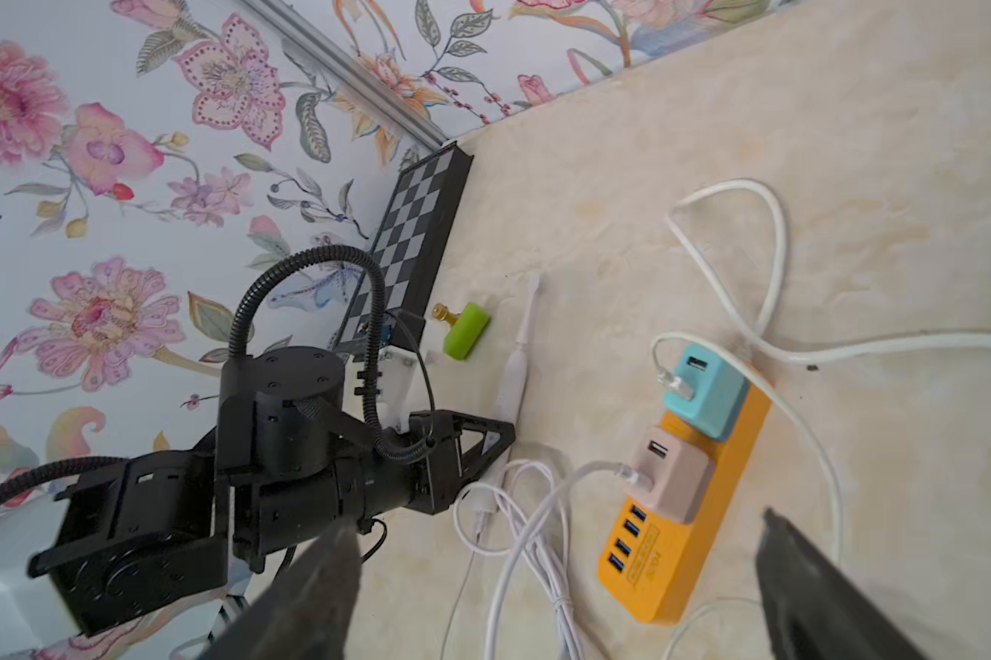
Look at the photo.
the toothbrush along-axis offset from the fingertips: 0.340 m.
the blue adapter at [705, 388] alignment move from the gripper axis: Right by 0.083 m and down by 0.097 m.
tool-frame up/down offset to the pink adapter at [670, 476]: Down by 0.132 m.
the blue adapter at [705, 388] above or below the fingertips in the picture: Above.
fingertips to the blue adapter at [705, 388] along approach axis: 0.166 m.
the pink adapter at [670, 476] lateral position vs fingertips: Right by 0.061 m.
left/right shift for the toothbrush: Left by 0.045 m.
